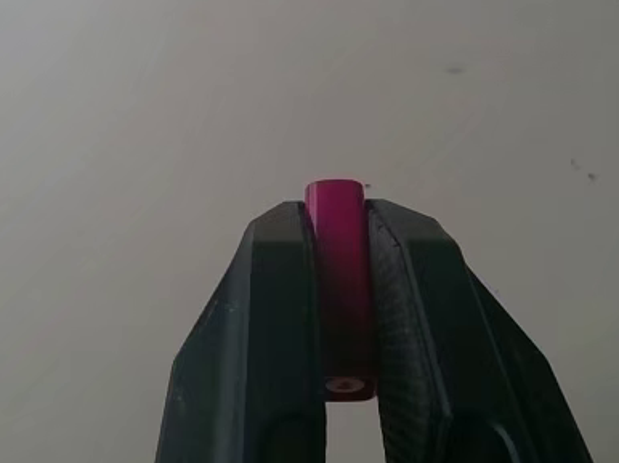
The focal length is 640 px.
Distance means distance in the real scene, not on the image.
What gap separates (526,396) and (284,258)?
0.029m

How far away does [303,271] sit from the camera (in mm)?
72

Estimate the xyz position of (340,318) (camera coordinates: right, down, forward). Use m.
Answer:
(0.004, 0.011, 0.084)

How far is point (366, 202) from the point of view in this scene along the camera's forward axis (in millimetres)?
96

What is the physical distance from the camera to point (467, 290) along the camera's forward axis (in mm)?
73

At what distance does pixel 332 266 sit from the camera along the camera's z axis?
0.287ft

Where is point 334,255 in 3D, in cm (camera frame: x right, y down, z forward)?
(0.3, 0.3, 8.8)

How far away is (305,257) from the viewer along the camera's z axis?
7.4 cm

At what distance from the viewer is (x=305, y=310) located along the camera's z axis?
0.224 feet

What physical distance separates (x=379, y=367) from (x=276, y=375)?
24mm

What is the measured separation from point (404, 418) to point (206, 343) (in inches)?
0.93

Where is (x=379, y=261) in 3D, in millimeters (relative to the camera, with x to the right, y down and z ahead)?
(9, 4, 84)

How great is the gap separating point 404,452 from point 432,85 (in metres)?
0.141

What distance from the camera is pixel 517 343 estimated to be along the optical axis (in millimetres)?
69

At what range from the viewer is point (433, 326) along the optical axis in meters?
0.069

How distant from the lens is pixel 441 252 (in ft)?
0.251

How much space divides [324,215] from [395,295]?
20mm

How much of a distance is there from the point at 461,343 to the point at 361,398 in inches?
1.01
